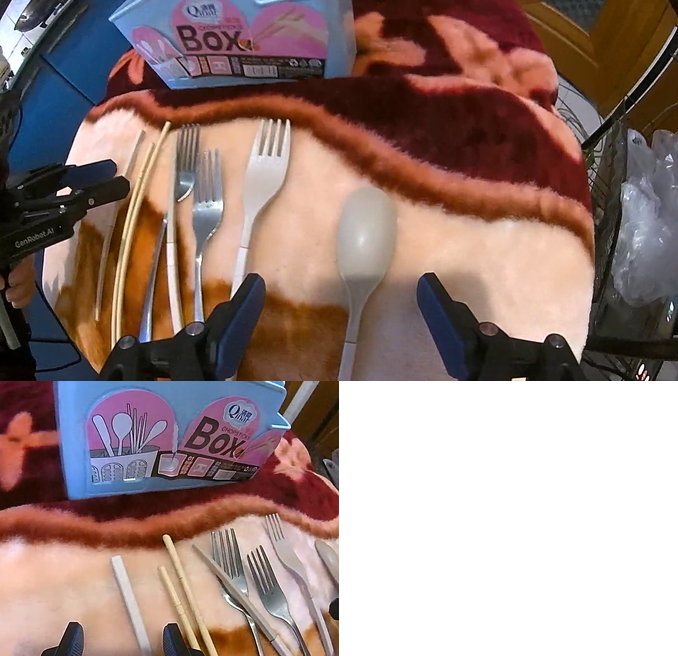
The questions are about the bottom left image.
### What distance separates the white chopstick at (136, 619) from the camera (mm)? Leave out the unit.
120

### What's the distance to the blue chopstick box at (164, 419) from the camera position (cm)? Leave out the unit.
13.0

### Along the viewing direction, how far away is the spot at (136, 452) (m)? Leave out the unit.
0.145

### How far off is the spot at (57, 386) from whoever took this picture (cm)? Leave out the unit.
9.9

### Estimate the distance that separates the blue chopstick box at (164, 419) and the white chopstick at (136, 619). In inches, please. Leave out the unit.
4.5

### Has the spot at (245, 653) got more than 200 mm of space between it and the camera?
Nope

